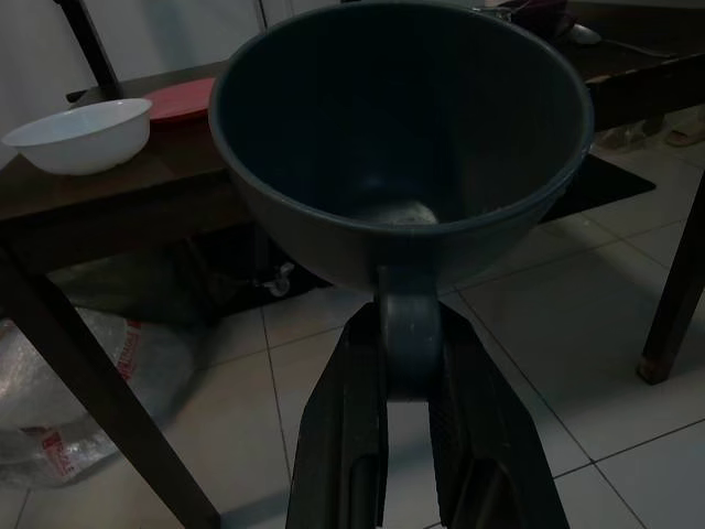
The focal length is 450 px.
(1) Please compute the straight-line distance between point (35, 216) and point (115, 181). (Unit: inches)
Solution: Roughly 2.9in in a straight line.
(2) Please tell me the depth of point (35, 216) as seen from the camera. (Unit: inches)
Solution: It's roughly 15.9in from the lens.
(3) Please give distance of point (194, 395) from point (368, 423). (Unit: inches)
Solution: Somewhere around 42.5in.
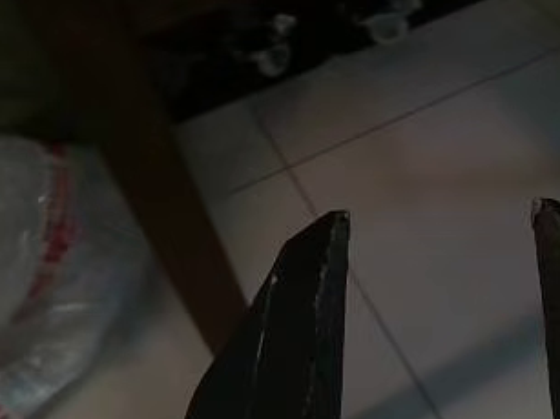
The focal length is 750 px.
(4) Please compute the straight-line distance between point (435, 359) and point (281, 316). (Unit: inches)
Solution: Roughly 32.1in in a straight line.
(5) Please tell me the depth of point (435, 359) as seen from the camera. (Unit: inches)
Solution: It's roughly 33.8in from the lens.
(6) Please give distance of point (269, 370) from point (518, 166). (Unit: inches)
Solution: Somewhere around 38.4in.
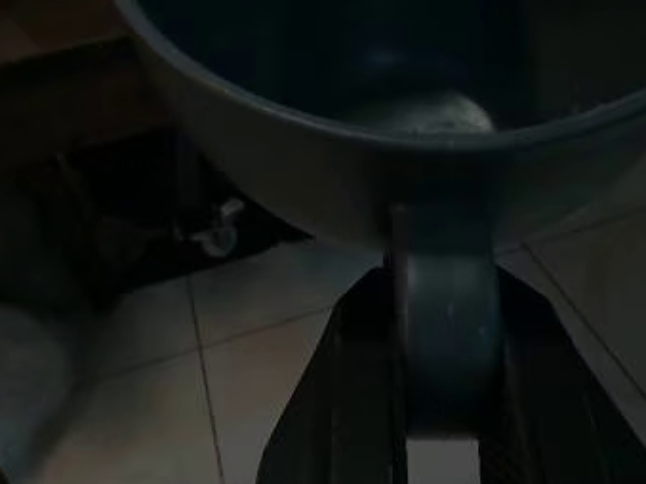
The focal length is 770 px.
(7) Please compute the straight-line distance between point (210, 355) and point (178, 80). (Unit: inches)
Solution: Roughly 42.0in in a straight line.
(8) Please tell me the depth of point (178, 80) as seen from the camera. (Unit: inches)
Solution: It's roughly 3.5in from the lens.
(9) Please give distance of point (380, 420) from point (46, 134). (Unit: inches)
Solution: Somewhere around 16.6in.
